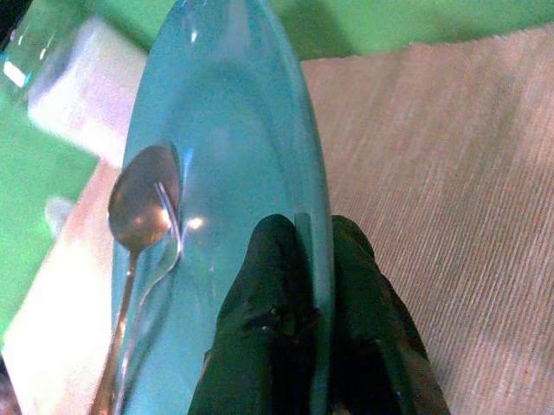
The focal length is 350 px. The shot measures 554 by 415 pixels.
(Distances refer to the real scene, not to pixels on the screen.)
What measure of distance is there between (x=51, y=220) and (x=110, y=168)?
0.306ft

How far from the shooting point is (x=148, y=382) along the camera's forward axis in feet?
0.523

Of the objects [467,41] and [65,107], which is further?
[65,107]

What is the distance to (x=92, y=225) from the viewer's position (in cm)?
34.9

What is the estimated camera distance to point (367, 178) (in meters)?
0.163

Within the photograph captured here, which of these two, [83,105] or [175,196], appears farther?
[83,105]

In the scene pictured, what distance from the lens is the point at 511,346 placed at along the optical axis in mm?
107

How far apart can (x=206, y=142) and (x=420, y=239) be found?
10.0 cm

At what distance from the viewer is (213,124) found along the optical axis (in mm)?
153

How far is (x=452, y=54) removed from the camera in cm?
15.8

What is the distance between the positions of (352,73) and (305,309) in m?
0.163

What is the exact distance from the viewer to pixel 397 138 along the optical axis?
0.161 m

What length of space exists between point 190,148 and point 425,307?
122 mm

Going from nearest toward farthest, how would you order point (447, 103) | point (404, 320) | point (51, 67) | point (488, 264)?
point (404, 320)
point (488, 264)
point (447, 103)
point (51, 67)

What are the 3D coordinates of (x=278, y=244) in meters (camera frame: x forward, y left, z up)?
(0.074, 0.000, -0.008)

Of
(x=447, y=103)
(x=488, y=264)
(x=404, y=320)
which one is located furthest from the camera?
(x=447, y=103)

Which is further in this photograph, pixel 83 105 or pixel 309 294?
pixel 83 105

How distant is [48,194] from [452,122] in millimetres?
393

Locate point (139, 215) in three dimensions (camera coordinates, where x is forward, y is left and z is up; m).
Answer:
(0.175, 0.069, -0.005)

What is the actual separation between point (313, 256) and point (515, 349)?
0.276 feet

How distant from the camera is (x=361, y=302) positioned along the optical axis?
6.3 cm

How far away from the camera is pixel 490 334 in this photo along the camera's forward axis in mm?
112

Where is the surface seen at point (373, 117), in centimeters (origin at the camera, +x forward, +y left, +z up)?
(17.4, -4.8, 4.4)
